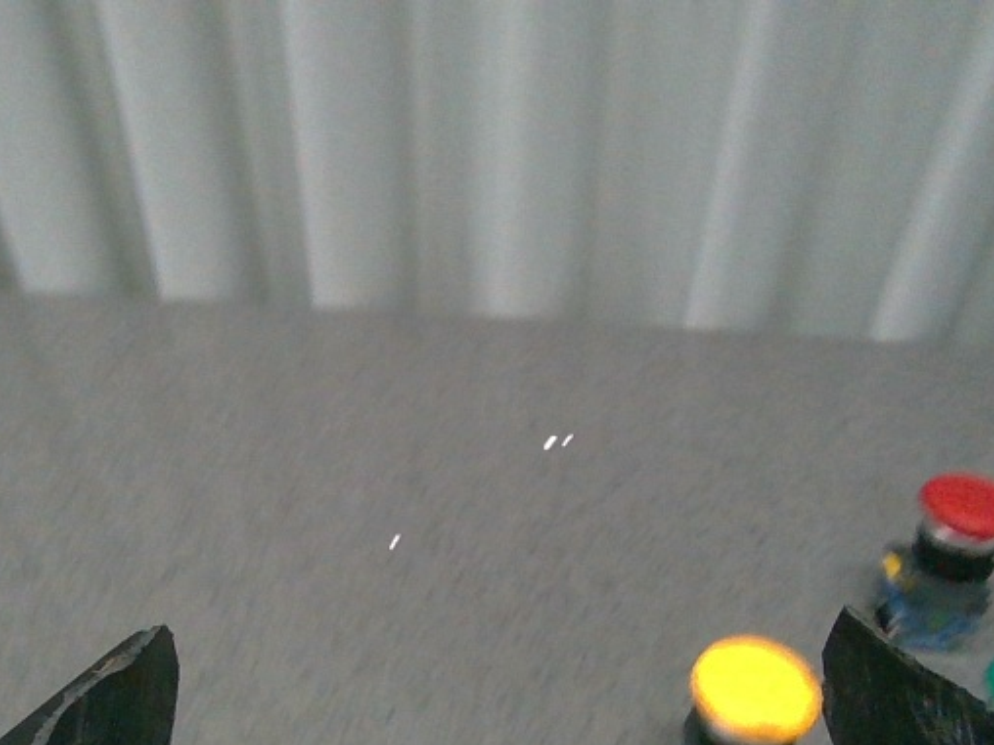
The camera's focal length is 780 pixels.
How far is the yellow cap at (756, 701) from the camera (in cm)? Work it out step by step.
Physical size ≈ 3.6 cm
Endpoints: (756, 636), (756, 744)
Size in pixels = 744 - 636 = 108 px
Distance = focal length × physical size / size in pixels = 780 × 3.6 / 108 = 26.0 cm
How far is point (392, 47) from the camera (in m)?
0.567
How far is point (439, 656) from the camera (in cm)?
35.2
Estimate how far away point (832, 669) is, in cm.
9.7
